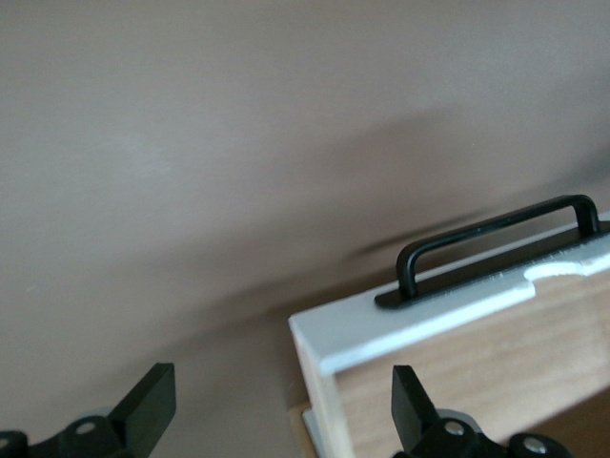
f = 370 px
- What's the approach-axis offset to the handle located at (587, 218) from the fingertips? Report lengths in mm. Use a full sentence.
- The forward distance from the fingertips along the approach axis to the handle located at (587, 218) is 108 millimeters.
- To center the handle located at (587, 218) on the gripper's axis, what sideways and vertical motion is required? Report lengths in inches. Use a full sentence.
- The in-plane displacement from the gripper axis to the handle located at (587, 218) amounts to 8.4 inches right and 2.5 inches up.
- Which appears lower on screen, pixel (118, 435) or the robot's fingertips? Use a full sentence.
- In the picture, pixel (118, 435) appears lower than the robot's fingertips.
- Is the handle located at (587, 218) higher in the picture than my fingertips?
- Yes.
